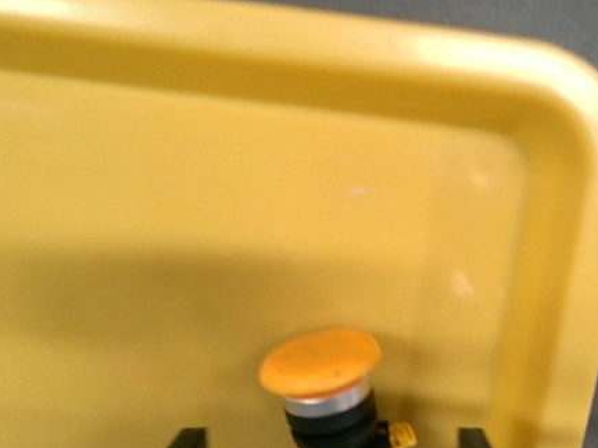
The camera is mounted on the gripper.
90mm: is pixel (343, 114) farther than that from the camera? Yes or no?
yes
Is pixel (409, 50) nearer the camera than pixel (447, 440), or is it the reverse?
pixel (409, 50)
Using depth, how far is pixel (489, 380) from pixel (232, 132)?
approximately 125mm
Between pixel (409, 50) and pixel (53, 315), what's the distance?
approximately 153mm
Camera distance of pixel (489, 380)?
approximately 184mm
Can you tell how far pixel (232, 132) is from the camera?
approximately 186mm
